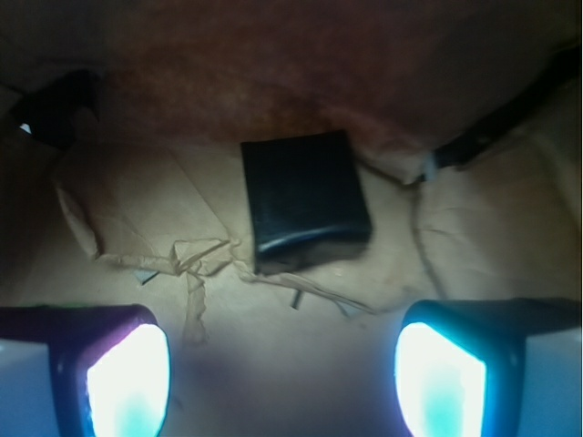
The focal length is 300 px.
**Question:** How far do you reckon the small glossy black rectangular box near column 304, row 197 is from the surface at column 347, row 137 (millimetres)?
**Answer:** 32

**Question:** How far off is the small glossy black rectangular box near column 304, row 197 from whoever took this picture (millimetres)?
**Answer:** 103

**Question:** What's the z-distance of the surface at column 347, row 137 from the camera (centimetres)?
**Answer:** 11.6

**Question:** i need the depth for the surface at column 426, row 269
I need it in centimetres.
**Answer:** 11.9

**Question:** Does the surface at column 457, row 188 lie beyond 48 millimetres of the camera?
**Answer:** yes

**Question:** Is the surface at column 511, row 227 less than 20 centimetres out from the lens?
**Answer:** yes

